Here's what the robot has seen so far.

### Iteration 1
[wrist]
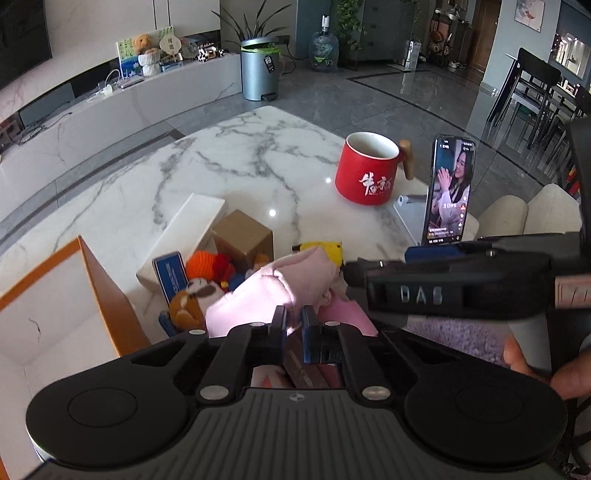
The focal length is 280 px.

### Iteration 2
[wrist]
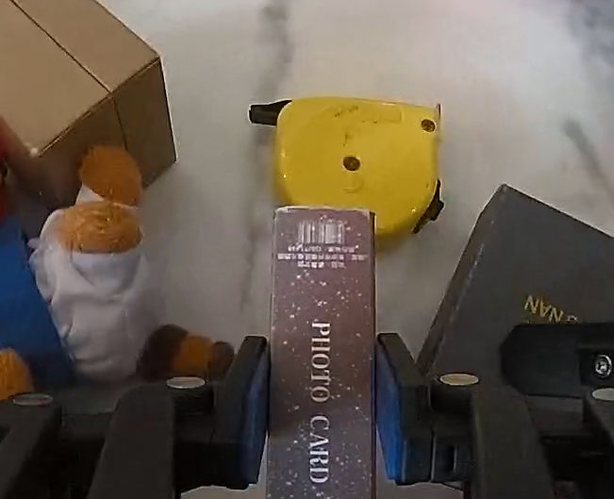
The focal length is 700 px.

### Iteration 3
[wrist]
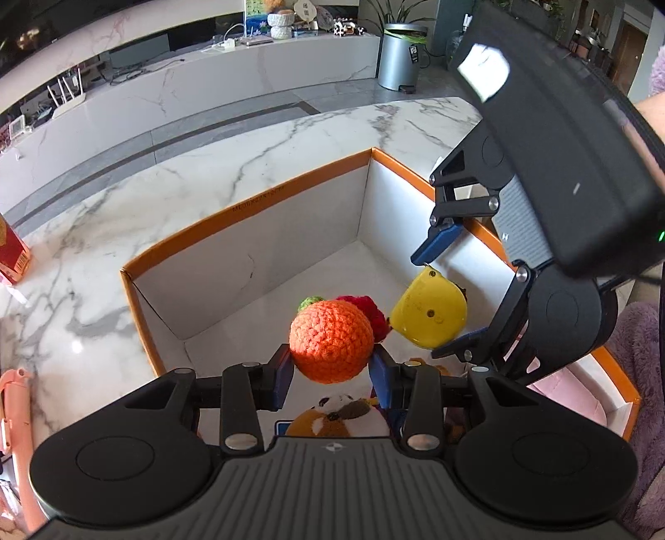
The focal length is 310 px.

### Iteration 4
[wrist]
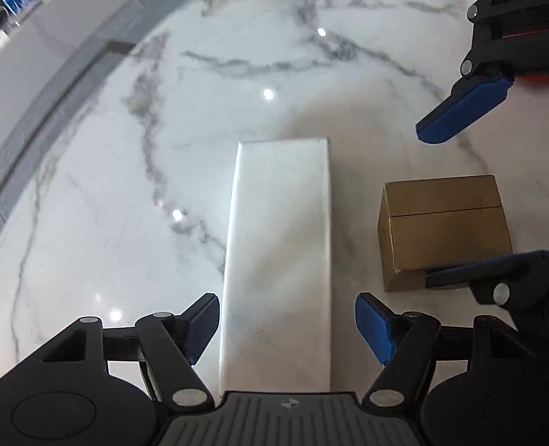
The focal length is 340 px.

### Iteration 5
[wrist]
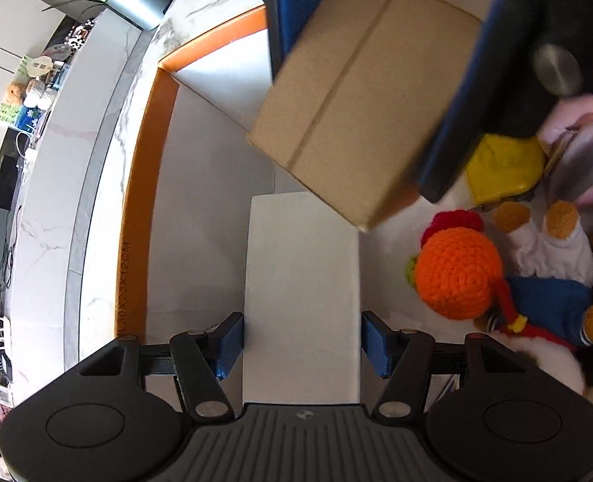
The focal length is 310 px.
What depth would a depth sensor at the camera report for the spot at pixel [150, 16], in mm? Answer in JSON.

{"value_mm": 1236}

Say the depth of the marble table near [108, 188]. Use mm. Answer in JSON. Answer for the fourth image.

{"value_mm": 278}

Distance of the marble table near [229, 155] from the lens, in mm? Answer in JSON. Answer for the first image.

{"value_mm": 507}

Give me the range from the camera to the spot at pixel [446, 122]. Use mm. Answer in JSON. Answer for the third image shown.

{"value_mm": 544}

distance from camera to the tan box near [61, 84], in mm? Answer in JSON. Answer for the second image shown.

{"value_mm": 176}

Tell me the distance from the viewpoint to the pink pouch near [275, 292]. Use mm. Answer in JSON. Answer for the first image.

{"value_mm": 162}

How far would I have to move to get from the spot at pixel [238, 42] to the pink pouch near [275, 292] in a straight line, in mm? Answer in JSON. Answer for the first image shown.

{"value_mm": 2112}

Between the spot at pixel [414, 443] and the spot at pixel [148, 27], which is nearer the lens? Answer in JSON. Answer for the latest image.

{"value": "spot at pixel [414, 443]"}

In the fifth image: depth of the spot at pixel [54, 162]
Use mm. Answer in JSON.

{"value_mm": 1135}

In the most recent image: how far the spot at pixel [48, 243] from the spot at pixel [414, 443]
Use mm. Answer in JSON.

{"value_mm": 1641}

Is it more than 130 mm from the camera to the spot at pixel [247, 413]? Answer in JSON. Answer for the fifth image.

{"value": false}

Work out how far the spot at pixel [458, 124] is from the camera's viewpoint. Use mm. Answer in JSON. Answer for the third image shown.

{"value_mm": 547}

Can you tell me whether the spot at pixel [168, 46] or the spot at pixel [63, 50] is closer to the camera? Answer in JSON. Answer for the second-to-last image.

{"value": "spot at pixel [168, 46]"}

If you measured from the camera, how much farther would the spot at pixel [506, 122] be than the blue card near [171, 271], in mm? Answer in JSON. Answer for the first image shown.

{"value_mm": 1826}

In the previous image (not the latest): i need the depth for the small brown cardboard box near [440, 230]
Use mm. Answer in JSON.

{"value_mm": 151}

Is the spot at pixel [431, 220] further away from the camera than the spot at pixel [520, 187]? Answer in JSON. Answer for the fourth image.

{"value": false}

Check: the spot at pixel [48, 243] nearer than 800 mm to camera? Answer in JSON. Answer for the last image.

{"value": false}

